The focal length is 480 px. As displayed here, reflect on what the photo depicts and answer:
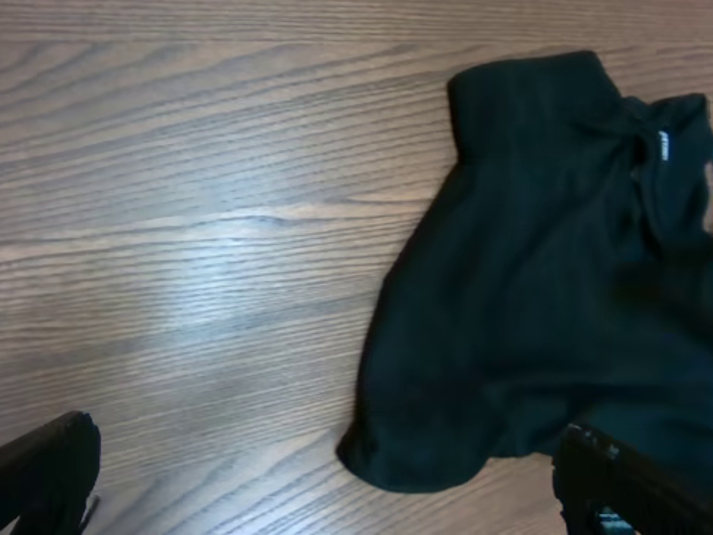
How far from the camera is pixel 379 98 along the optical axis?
0.38 m

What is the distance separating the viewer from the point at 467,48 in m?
0.42

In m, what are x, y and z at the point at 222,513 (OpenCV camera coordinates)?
(-0.089, 0.162, 0.312)

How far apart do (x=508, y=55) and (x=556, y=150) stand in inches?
3.76

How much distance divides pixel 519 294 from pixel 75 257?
340 millimetres

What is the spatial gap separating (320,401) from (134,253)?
0.534 ft

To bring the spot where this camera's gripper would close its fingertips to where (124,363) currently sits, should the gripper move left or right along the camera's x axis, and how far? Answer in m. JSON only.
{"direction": "left", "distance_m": 0.140}

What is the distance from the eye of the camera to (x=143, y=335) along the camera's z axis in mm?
301

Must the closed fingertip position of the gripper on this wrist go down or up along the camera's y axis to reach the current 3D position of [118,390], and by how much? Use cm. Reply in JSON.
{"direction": "down", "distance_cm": 4.3}

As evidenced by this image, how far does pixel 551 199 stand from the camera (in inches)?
17.32

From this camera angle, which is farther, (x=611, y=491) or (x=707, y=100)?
(x=707, y=100)

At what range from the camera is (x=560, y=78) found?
440mm

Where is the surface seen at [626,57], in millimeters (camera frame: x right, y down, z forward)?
(272, -213, 500)

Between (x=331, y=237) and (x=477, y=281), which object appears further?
(x=477, y=281)

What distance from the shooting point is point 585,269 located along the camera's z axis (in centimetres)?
45.0

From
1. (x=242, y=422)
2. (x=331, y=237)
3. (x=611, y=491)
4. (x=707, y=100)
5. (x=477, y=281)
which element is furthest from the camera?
(x=707, y=100)

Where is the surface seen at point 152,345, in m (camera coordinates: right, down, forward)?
(-0.131, 0.050, 0.302)

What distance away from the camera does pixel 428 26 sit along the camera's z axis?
1.336 ft

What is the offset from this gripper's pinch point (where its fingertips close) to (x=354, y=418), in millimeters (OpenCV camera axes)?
(4, 76, 259)

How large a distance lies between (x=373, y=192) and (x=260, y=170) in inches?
3.50

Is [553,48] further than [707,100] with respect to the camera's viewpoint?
No

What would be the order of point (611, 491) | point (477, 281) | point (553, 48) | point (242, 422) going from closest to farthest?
point (611, 491) < point (242, 422) < point (477, 281) < point (553, 48)

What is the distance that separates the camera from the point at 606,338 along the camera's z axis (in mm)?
445

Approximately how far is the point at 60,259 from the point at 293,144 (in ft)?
0.57

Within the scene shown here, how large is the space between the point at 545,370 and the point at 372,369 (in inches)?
6.27

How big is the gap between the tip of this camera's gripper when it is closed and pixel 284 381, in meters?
0.25

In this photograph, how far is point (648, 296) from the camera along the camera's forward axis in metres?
0.47
